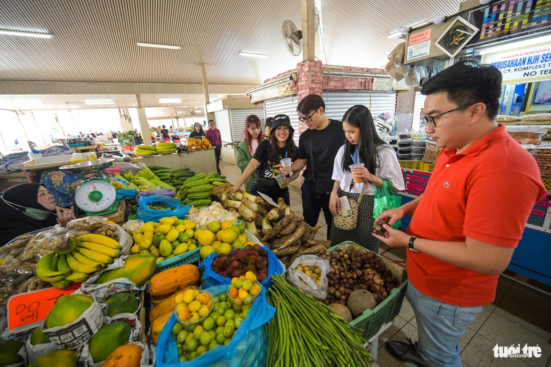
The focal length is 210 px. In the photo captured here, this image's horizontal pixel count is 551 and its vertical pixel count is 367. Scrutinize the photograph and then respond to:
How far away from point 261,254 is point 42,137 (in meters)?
31.7

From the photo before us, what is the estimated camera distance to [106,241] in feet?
4.48

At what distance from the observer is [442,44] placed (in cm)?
283

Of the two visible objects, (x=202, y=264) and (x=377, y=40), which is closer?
(x=202, y=264)

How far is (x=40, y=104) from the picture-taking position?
16.6 m

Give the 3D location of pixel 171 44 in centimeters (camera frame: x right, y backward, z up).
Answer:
(-462, -913, 617)

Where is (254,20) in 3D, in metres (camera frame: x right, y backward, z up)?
(-0.86, -8.36, 6.62)

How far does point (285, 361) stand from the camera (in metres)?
0.89

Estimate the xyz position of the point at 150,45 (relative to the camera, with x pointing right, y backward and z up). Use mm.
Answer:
(-5394, -8867, 5943)

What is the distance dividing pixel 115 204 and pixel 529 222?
4.17 m

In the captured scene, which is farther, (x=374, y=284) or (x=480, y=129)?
(x=374, y=284)

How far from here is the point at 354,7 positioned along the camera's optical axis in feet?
25.1

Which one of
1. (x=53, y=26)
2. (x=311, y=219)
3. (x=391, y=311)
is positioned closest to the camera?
(x=391, y=311)

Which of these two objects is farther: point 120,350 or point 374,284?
point 374,284

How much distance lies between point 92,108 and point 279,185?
82.8 ft

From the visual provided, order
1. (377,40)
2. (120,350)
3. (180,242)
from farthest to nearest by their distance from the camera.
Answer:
(377,40)
(180,242)
(120,350)

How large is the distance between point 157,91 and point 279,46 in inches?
316

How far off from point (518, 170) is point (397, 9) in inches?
388

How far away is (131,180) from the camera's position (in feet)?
11.1

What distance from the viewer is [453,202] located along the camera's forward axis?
95 centimetres

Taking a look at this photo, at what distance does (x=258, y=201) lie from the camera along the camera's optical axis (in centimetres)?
232

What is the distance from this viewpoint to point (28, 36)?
290 inches

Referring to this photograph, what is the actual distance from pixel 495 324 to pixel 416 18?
10.2 meters
